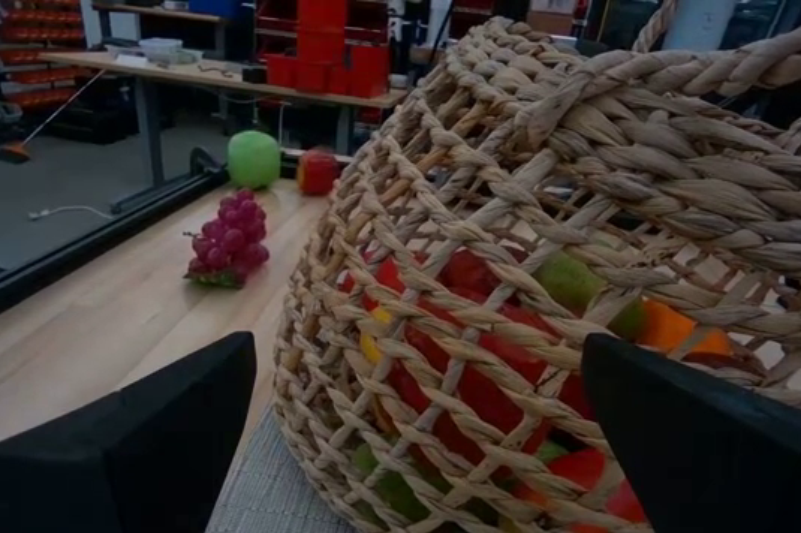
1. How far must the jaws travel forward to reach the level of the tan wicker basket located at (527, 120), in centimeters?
5.2 centimeters
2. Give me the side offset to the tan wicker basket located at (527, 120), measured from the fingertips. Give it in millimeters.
32 millimeters to the right
